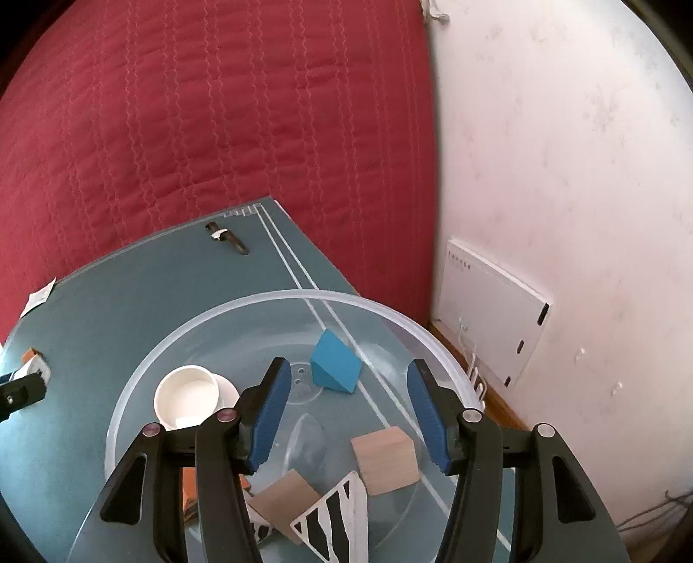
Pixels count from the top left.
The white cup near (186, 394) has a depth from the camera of 5.6 in.
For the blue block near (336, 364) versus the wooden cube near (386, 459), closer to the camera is the wooden cube.
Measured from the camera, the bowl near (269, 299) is 7.9 in away.
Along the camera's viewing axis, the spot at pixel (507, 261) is 24.3 in out.
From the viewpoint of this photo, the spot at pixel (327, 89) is 19.2 in away.
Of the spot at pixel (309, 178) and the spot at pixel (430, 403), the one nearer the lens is the spot at pixel (430, 403).
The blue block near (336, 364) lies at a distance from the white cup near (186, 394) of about 4.1 in.
